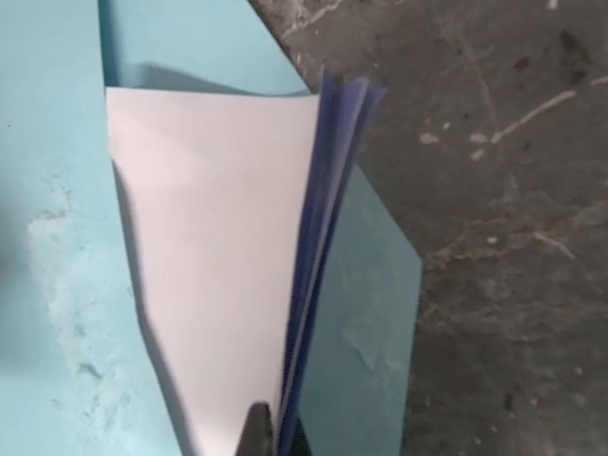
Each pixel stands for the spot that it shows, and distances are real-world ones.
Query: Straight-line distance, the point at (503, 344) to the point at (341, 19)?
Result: 8.0 cm
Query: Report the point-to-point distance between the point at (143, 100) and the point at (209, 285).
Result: 5.1 cm
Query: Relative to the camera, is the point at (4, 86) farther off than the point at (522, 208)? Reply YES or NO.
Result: YES
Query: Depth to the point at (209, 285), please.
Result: 11.1 cm
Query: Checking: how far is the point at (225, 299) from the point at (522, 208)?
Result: 7.4 cm
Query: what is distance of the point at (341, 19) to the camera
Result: 9.6 cm
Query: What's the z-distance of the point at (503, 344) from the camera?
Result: 9.9 cm
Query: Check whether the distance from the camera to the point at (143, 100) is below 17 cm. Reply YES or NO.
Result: YES
